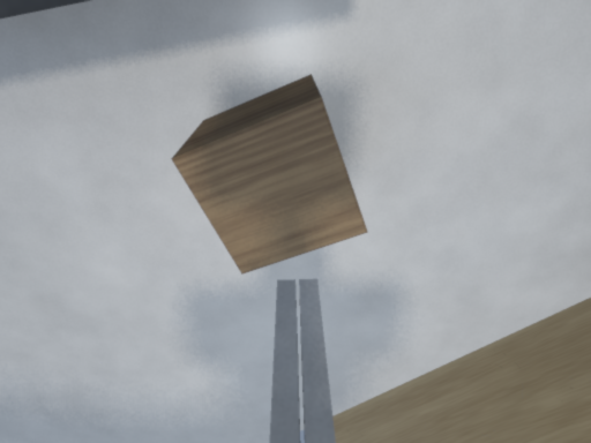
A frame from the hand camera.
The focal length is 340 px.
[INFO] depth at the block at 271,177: 109 millimetres
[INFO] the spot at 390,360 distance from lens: 232 millimetres
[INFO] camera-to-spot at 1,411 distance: 252 millimetres
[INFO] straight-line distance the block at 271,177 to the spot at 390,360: 179 millimetres
